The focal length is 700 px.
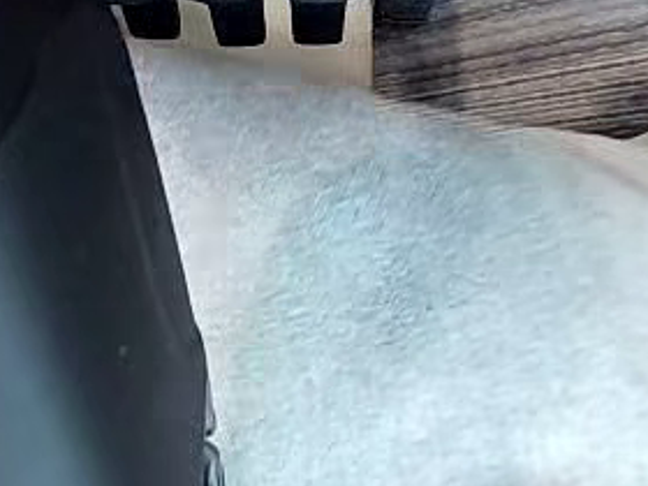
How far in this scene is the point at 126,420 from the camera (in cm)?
6.5

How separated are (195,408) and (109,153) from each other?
3.6 cm

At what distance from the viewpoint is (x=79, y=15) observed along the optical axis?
5.8cm

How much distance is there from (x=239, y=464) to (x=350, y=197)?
0.164ft

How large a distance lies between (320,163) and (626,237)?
7.4 centimetres

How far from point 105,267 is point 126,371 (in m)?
0.01

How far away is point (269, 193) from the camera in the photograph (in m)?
0.13

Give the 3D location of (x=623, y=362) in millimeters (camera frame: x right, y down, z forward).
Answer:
(58, 23, 152)

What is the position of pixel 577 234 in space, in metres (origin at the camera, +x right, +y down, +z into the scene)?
(0.053, -0.002, 0.157)

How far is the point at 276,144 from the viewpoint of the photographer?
0.13m

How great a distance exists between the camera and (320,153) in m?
0.13

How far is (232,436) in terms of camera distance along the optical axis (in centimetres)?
12.4

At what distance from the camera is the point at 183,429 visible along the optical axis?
8.0 centimetres

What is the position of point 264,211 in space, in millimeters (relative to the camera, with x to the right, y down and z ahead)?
(-11, -6, 129)

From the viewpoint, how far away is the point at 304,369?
0.13 metres

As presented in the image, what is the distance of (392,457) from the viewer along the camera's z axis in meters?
0.13

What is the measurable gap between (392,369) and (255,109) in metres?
0.05

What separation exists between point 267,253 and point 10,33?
8.3 cm
